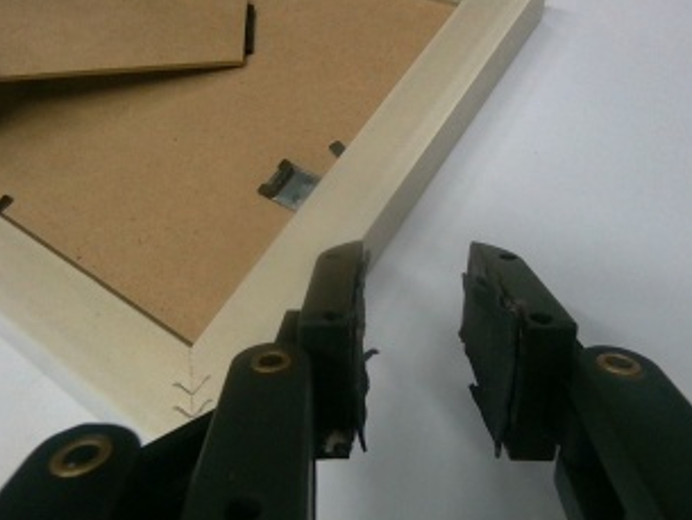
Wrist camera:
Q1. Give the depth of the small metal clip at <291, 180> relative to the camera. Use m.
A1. Its depth is about 0.162 metres.

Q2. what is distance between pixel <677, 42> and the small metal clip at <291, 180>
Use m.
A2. The distance is about 0.151 metres.

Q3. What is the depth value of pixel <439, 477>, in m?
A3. I'd say 0.123 metres.

